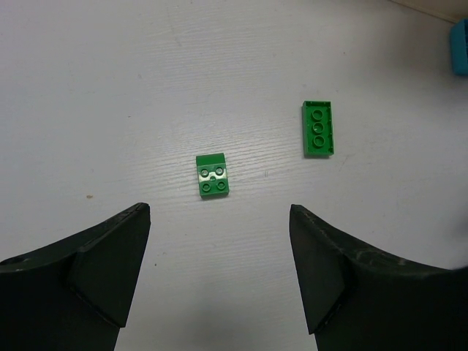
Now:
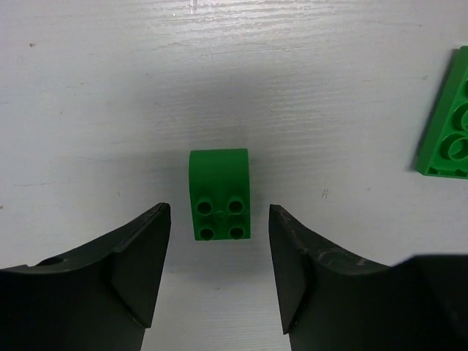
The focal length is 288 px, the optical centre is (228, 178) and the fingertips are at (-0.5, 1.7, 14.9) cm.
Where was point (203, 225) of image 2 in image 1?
[204, 182]
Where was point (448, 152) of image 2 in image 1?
[316, 143]
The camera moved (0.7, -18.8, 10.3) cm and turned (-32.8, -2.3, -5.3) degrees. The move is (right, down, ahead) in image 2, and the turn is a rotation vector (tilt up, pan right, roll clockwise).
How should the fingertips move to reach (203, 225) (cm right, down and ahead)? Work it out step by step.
Same point in image 1: (204, 182)
Lens distortion: small
Corrected for the turn = (204, 182) rotated by (32.8, 2.3, 5.3) degrees = (221, -4)
Parallax in y = -4 - 225 = -229 px
Pixels from centre = -4 - 178 = -182 px
Depth = (focal length * move down - pixels from centre * move ahead) / parallax = (288 * (-18.8) - (-182) * 10.3) / (-229) = (-5414.4 - (-1874.6)) / (-229) = -3539.8 / (-229) = 15.5 cm
Right of the camera = (x - centre x) * depth / focal length = (203 - 228) * 15.5 / 288 = -1.3 cm
Down from the camera = (y - centre y) * depth / focal length = (225 - 178) * 15.5 / 288 = 2.5 cm
From the fingertips = (right, down, depth) - fingertips = (-1.3, 2.5, 15.5) - (-0.5, 1.7, 14.9) = (-0.8, 0.8, 0.6) cm
Between the fingers? yes
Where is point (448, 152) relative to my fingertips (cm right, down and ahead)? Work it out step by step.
Same point in image 1: (316, 143)
Lens distortion: small
Corrected for the turn = (316, 143) rotated by (32.8, 2.3, 5.3) degrees = (369, -50)
Parallax in y = -50 - 152 = -202 px
Pixels from centre = -50 - 178 = -228 px
Depth = (focal length * move down - pixels from centre * move ahead) / parallax = (288 * (-18.8) - (-228) * 10.3) / (-202) = (-5414.4 - (-2348.4)) / (-202) = -3066 / (-202) = 15.2 cm
Right of the camera ~ 11.8 cm
Down from the camera ~ -1.4 cm
From the fingertips = (right, down, depth) - fingertips = (11.8, -1.4, 15.2) - (-0.5, 1.7, 14.9) = (12.3, -3.1, 0.3) cm
Between the fingers? no
